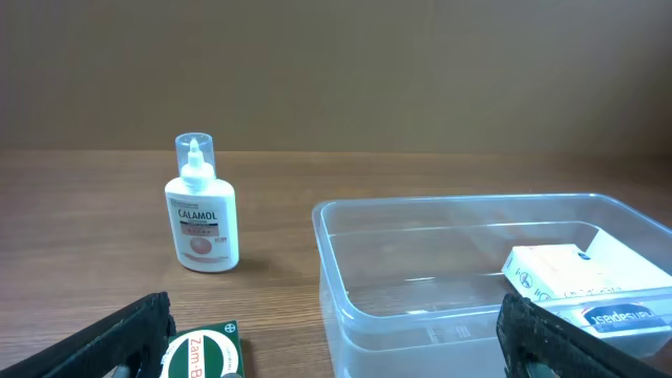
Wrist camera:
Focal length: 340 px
> Work out how far the white Calamol bottle at column 200, row 194 is from the camera's viewpoint. Use inches. Number only.
11.6
> How far vertically does the green Zam-Buk box at column 204, row 355 sit from the gripper's forward line, in the gripper's own frame in inches? Number only. Positive means down.
+5.3
> my fingertips and the container at column 414, row 251, less than 8 in apart?
No
> Given the gripper's current pointing direction, how far ahead of the fingertips is the green Zam-Buk box at column 204, row 355 in inches? Number only.
3.5
> Is the green Zam-Buk box at column 204, row 355 right of the gripper or left of it?
left
